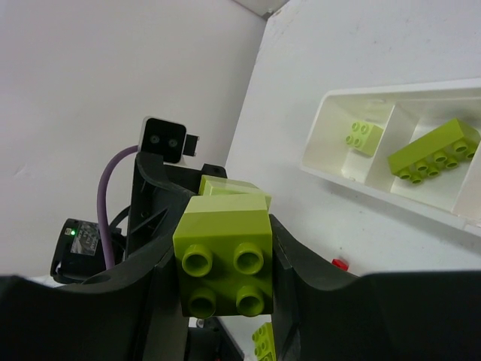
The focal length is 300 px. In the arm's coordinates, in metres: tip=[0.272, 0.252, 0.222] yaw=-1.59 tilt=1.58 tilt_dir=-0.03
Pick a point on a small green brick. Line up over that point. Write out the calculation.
Small green brick: pixel (362, 135)
Where the gripper would land: (466, 289)
Error right in the image ~ -0.011 m
Error up in the image ~ 0.169 m
Image right, in the arm's axes = (cos(yaw), sin(yaw)) = (cos(-1.59), sin(-1.59)) = (-0.019, -1.000)
Image up, in the arm's axes = (-sin(yaw), cos(yaw)) = (1.000, -0.019)
Move = error right * image right + error up * image up = -0.011 * (-0.019, -1.000) + 0.169 * (1.000, -0.019) = (0.169, 0.008) m
Goal = tip + move = (0.272, 0.252) + (0.169, 0.008) = (0.441, 0.260) m
Distance to move = sqrt(0.169**2 + 0.008**2) = 0.169 m
Lined up to begin with (within 0.02 m)? 0.169 >= 0.02, so no
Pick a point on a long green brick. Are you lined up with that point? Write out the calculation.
Long green brick: pixel (435, 150)
Where the gripper would land: (466, 289)
Error right in the image ~ 0.045 m (measured in the arm's xy plane; from this camera angle, the point appears left of the landing spot)
Error up in the image ~ 0.088 m
Image right, in the arm's axes = (cos(yaw), sin(yaw)) = (cos(-1.59), sin(-1.59)) = (-0.019, -1.000)
Image up, in the arm's axes = (-sin(yaw), cos(yaw)) = (1.000, -0.019)
Move = error right * image right + error up * image up = 0.045 * (-0.019, -1.000) + 0.088 * (1.000, -0.019) = (0.087, -0.047) m
Goal = tip + move = (0.272, 0.252) + (0.087, -0.047) = (0.359, 0.205) m
Distance to move = sqrt(0.087**2 + (-0.047)**2) = 0.099 m
Lined up (within 0.02 m)? 0.099 >= 0.02, so no
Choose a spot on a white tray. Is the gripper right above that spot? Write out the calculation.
White tray: pixel (319, 144)
Where the gripper would land: (466, 289)
Error right in the image ~ -0.053 m
Error up in the image ~ 0.184 m
Image right, in the arm's axes = (cos(yaw), sin(yaw)) = (cos(-1.59), sin(-1.59)) = (-0.019, -1.000)
Image up, in the arm's axes = (-sin(yaw), cos(yaw)) = (1.000, -0.019)
Move = error right * image right + error up * image up = -0.053 * (-0.019, -1.000) + 0.184 * (1.000, -0.019) = (0.185, 0.050) m
Goal = tip + move = (0.272, 0.252) + (0.185, 0.050) = (0.457, 0.302) m
Distance to move = sqrt(0.185**2 + 0.050**2) = 0.192 m
Lined up (within 0.02 m)? 0.192 >= 0.02, so no
